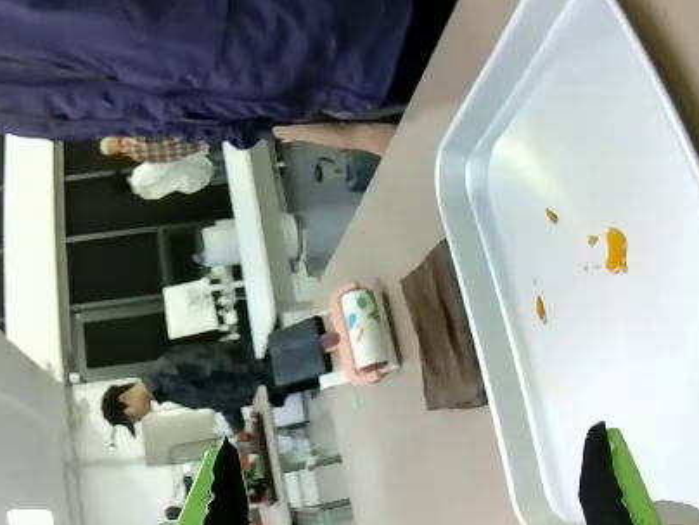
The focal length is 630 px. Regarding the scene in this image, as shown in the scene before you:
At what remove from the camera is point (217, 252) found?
478.9 cm

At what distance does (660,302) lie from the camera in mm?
346

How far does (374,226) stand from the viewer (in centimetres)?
84.3

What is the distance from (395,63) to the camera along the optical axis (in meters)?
0.705

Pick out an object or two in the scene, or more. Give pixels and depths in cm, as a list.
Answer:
- tray (487, 300): 54.4 cm

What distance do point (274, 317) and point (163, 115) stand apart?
1311mm

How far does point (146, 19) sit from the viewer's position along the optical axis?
58.0 cm

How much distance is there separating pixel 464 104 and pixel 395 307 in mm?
358

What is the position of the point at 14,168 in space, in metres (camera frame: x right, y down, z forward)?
(-3.348, -0.957, 5.683)

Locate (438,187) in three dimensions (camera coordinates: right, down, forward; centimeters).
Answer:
(8.3, -6.8, 57.6)

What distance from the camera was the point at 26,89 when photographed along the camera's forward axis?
0.654 metres

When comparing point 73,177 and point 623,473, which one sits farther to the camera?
point 73,177

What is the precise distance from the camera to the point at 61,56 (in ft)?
1.939

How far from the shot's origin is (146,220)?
6.102 meters

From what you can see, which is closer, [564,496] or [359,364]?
[564,496]

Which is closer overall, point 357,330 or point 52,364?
point 357,330

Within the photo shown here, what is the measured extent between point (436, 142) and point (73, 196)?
20.109 feet

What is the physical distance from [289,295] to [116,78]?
4.646 ft
